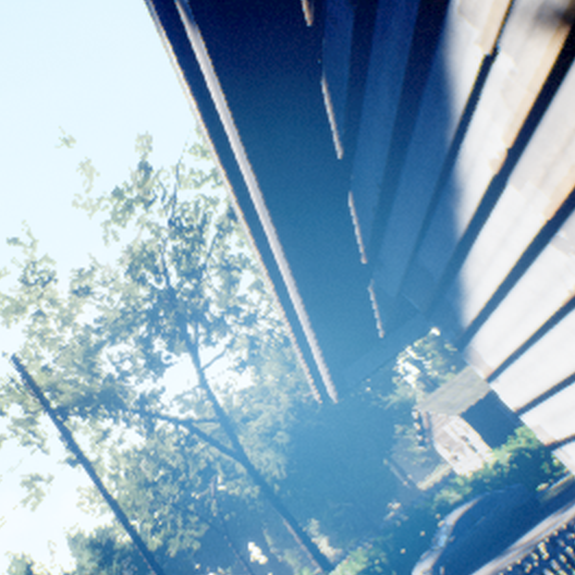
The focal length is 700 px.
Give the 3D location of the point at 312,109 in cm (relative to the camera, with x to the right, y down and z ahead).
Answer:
(9, -84, 357)

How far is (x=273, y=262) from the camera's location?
406 centimetres

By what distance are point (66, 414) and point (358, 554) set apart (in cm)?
1654

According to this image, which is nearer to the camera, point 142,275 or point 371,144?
point 371,144

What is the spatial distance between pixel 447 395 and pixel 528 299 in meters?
45.2

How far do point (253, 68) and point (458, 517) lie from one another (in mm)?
23830

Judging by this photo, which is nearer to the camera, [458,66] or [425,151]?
[458,66]

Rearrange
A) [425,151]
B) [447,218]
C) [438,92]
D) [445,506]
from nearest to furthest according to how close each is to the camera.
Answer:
1. [438,92]
2. [425,151]
3. [447,218]
4. [445,506]

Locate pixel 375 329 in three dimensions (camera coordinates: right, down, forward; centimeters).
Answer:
(59, 33, 520)

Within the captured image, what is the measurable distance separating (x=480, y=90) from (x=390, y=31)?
17.1 inches

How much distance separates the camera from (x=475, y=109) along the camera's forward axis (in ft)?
8.75

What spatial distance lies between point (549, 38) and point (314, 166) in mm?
1724

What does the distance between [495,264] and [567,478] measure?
26.9m

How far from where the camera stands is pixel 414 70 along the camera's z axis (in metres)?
2.82

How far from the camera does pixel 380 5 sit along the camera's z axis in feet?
8.98

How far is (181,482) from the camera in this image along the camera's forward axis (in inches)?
1350

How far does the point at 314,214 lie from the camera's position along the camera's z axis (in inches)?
159

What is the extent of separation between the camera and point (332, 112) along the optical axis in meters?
3.60

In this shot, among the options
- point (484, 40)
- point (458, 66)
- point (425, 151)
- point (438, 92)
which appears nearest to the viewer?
point (484, 40)

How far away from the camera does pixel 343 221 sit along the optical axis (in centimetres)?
423

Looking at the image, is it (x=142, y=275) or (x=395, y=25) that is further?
(x=142, y=275)

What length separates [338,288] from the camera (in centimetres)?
461

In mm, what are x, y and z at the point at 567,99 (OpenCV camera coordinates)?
(782, -530, 2284)
